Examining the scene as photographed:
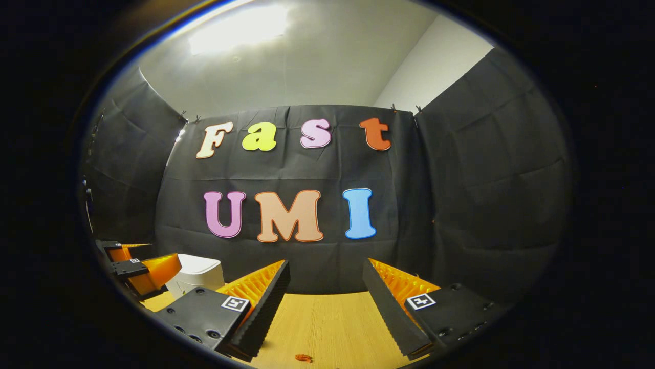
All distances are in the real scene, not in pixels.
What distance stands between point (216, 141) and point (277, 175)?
0.584 m

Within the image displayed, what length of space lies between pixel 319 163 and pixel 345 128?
354 millimetres

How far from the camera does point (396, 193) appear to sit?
2.883 feet

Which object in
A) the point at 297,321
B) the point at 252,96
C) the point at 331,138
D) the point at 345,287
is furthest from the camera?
the point at 252,96

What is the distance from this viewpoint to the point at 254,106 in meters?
2.189

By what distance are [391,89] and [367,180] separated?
1.917m

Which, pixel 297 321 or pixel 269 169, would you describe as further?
pixel 269 169

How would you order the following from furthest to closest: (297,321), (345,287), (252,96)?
1. (252,96)
2. (345,287)
3. (297,321)

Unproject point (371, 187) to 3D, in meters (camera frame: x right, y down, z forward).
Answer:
(0.272, -0.081, 0.890)

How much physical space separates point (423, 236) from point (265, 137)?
1.200 m

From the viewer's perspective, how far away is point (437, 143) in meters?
0.896

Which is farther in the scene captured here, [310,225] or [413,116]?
[413,116]

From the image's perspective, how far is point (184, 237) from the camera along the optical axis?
74.4 cm

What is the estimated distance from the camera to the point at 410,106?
4.259 feet

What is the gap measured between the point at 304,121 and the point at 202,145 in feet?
2.486

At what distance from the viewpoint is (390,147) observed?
983mm

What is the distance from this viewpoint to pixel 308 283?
0.776 m

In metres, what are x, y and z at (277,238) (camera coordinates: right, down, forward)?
(-0.228, 0.219, 0.823)

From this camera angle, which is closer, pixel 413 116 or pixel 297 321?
pixel 297 321

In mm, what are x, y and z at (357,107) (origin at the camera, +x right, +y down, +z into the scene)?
(272, -798, 1079)

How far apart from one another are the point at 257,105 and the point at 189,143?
185.3 cm

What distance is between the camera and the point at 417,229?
83.9 centimetres

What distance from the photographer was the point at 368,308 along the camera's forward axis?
59.9cm
